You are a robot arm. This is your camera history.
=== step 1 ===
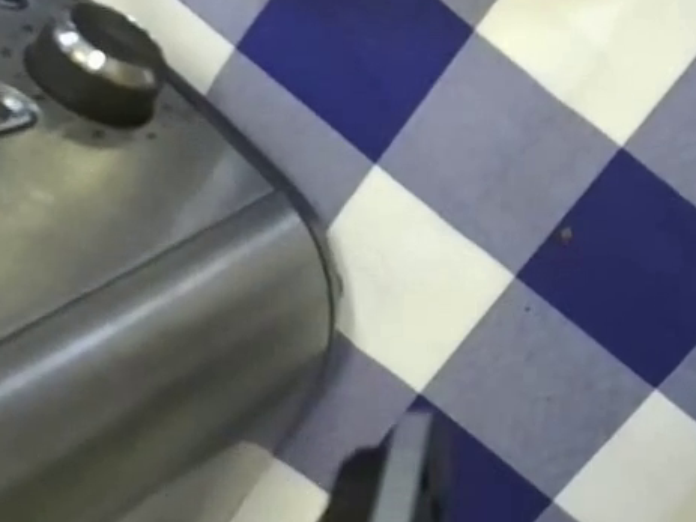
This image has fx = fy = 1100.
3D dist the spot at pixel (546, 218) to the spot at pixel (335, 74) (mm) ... 61
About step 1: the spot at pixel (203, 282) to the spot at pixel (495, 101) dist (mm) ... 82
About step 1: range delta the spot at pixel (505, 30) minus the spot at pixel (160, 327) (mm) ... 44
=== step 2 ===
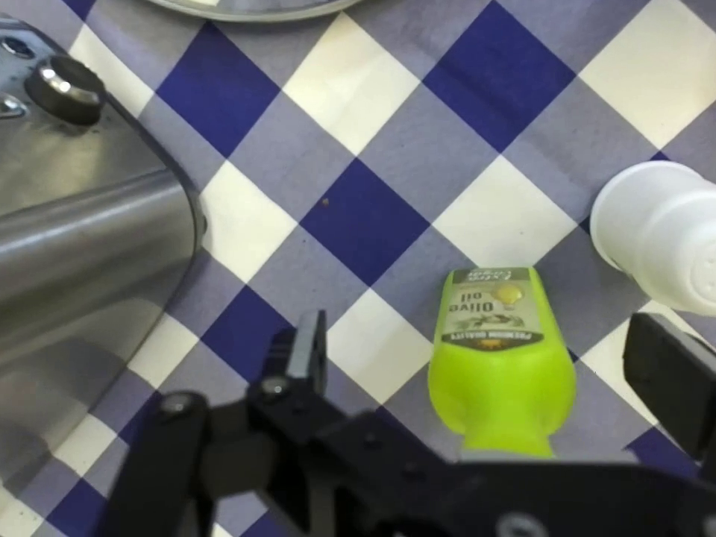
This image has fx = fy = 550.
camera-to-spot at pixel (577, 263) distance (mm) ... 228
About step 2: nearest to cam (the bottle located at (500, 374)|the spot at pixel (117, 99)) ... bottle located at (500, 374)
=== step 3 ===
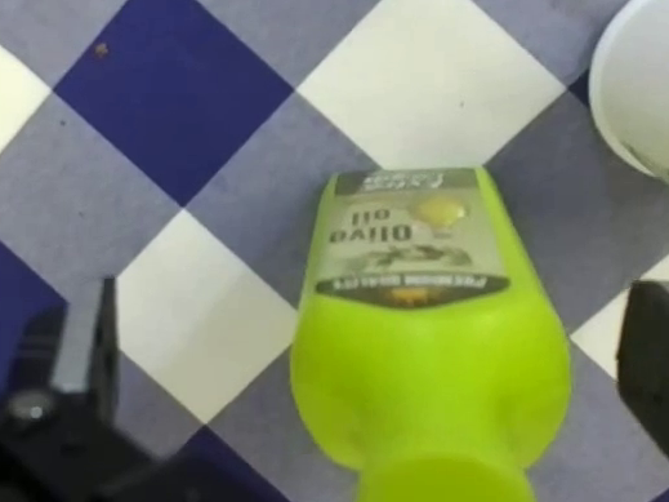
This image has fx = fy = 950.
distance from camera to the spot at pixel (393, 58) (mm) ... 221
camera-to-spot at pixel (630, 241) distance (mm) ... 231
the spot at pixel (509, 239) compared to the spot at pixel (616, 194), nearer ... spot at pixel (509, 239)
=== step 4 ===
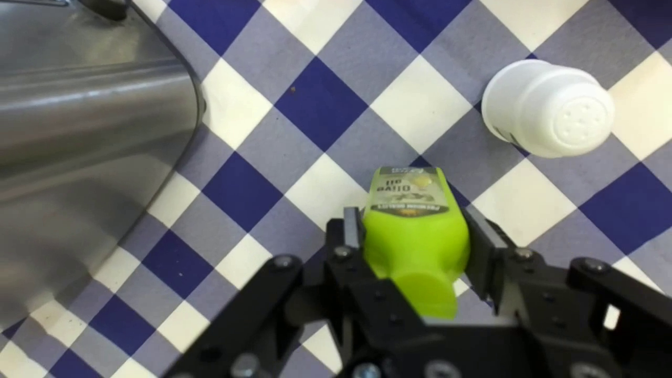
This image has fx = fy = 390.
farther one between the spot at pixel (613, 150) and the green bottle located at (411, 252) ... spot at pixel (613, 150)
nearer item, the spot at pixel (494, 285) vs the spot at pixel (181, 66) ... spot at pixel (494, 285)
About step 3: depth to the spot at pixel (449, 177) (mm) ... 213
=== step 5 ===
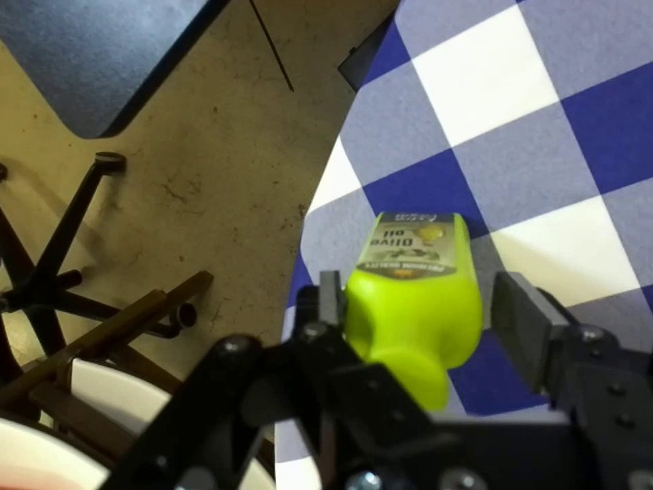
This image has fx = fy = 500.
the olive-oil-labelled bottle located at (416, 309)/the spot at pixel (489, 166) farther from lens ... spot at pixel (489, 166)
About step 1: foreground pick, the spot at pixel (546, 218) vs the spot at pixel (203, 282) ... spot at pixel (203, 282)
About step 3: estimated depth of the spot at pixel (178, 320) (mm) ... 243
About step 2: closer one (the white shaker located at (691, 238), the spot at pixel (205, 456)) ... spot at pixel (205, 456)
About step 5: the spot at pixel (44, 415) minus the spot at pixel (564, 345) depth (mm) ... 641
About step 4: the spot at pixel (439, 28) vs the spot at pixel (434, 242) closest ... spot at pixel (434, 242)
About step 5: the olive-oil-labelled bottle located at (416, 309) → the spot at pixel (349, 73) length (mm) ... 781
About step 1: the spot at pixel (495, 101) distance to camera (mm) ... 259
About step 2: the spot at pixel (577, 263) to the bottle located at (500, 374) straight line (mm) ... 100
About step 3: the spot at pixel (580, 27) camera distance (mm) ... 217
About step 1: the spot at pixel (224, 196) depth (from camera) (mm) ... 245
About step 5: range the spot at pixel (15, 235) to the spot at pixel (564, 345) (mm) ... 1313
